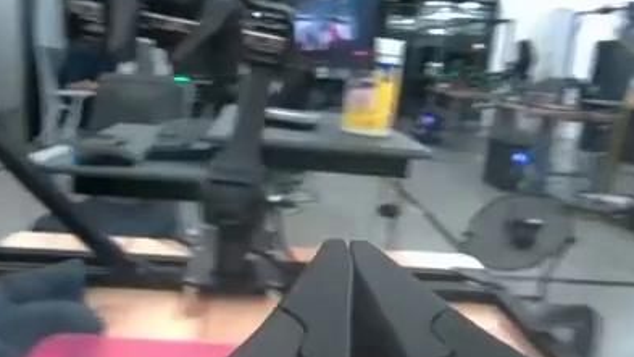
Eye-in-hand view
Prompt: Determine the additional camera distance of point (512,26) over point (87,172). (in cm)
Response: That's about 389.3 centimetres.

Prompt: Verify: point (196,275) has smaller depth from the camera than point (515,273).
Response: Yes.

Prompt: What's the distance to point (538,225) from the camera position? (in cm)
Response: About 277.3 centimetres.

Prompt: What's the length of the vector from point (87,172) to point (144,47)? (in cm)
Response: The distance is about 66.1 centimetres.

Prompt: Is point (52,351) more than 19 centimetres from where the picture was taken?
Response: Yes.

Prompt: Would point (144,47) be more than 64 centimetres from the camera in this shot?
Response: No.

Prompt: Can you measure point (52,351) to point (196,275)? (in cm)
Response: Straight line: 26.7 centimetres.

